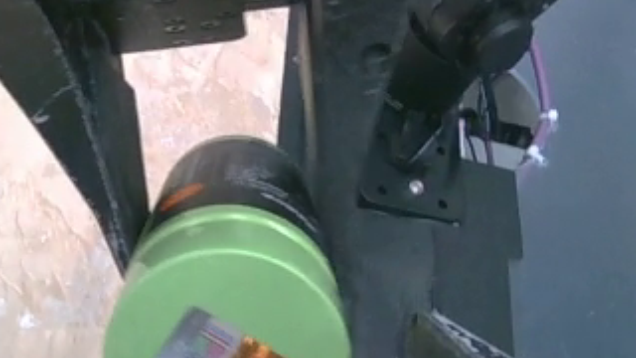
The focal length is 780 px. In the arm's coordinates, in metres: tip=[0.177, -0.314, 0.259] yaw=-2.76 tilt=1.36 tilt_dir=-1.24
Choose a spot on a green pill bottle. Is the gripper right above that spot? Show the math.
Green pill bottle: pixel (229, 339)
Going straight down, the gripper lands at: (175, 335)
Error right in the picture ≈ 0.011 m
Error up in the picture ≈ 0.000 m
Picture right, in the arm's axes = (cos(yaw), sin(yaw)) = (cos(-2.76), sin(-2.76)) = (-0.928, -0.372)
Picture up, in the arm's axes = (-sin(yaw), cos(yaw)) = (0.372, -0.928)
Move = error right * picture right + error up * picture up = 0.011 * (-0.928, -0.372) + 0.000 * (0.372, -0.928) = (-0.010, -0.004) m
New position = tip + move = (0.177, -0.314) + (-0.010, -0.004) = (0.167, -0.318) m
Length of the move = sqrt((-0.010)^2 + (-0.004)^2) = 0.011 m
Lined up (within 0.02 m)? 0.011 < 0.02, so yes
